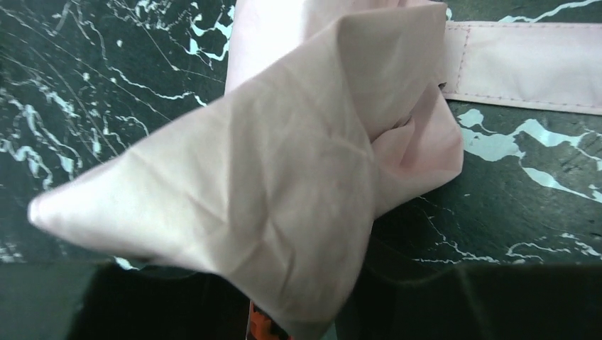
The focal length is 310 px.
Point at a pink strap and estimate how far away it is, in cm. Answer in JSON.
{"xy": [525, 65], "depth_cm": 11.1}
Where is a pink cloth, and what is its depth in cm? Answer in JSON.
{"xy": [245, 196], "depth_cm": 6.2}
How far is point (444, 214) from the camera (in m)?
0.129
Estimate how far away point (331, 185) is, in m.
0.071
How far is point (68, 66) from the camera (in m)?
0.251
